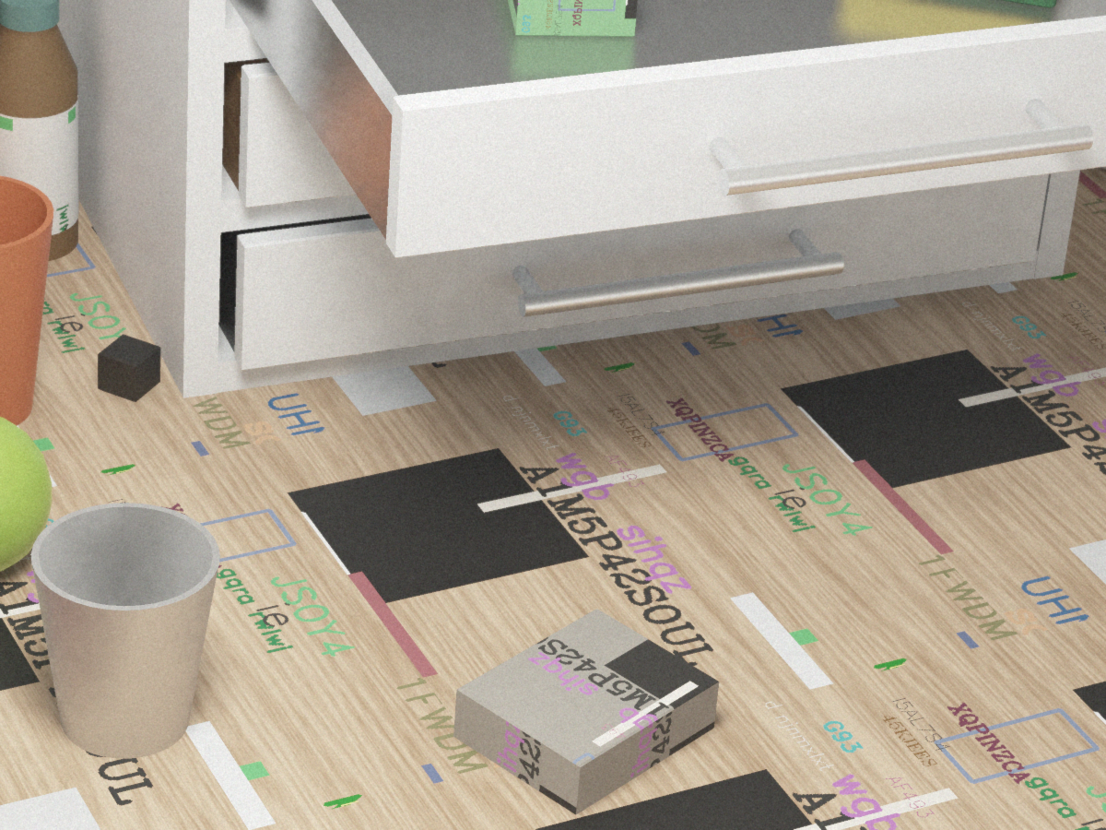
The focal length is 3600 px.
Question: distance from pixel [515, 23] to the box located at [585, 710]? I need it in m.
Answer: 0.33

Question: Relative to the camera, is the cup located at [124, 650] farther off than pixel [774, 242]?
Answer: no

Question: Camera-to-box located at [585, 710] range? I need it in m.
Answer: 1.50

